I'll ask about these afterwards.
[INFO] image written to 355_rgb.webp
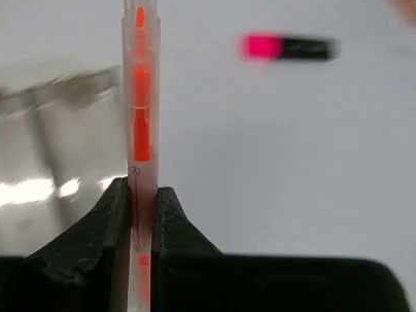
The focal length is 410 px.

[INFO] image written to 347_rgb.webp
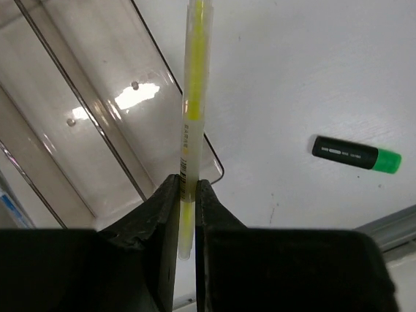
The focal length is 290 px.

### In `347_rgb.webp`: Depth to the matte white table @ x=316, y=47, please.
31.0 cm

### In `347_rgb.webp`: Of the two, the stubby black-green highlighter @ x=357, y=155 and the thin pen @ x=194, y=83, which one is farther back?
the stubby black-green highlighter

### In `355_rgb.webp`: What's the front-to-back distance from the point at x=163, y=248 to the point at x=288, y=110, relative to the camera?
37.4 cm

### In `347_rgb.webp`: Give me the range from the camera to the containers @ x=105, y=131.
30.4 cm

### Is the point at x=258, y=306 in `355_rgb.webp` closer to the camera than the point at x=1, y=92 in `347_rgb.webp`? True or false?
true

